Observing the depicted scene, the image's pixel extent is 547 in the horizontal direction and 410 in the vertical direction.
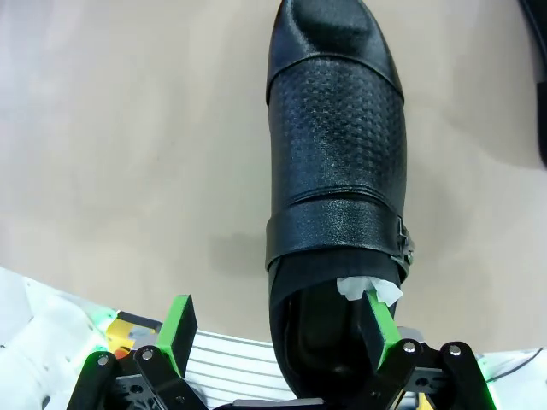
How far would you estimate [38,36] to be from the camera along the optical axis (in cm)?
20.2

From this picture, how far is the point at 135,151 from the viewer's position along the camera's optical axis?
0.224 meters

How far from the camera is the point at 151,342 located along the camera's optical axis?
3.76 inches

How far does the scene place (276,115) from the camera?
16.2 centimetres

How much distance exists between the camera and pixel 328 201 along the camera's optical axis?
0.135 meters

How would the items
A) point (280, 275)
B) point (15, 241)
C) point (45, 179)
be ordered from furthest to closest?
1. point (15, 241)
2. point (45, 179)
3. point (280, 275)

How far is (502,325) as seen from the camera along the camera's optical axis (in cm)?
22.9

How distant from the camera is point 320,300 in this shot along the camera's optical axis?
0.139m

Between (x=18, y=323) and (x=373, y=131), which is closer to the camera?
(x=373, y=131)

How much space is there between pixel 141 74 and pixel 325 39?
14.0cm

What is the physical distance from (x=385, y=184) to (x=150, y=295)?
0.726 ft

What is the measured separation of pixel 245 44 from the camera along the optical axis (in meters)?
0.192

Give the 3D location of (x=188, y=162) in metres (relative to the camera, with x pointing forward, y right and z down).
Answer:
(0.221, -0.063, -0.036)

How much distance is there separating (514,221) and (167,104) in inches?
11.41

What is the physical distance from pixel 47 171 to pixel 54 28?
138mm

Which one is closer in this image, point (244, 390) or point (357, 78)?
point (357, 78)

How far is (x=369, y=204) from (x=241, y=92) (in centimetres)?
12.2

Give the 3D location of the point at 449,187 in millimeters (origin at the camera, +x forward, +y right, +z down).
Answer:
(203, 129, -17)

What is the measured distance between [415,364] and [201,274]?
19.4 centimetres

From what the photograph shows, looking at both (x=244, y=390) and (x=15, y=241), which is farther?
(x=244, y=390)

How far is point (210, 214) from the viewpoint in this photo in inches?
9.08

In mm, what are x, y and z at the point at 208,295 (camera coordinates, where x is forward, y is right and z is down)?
(251, -54, 70)

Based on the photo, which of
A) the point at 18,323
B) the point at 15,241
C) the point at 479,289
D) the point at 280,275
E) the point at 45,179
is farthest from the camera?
the point at 18,323
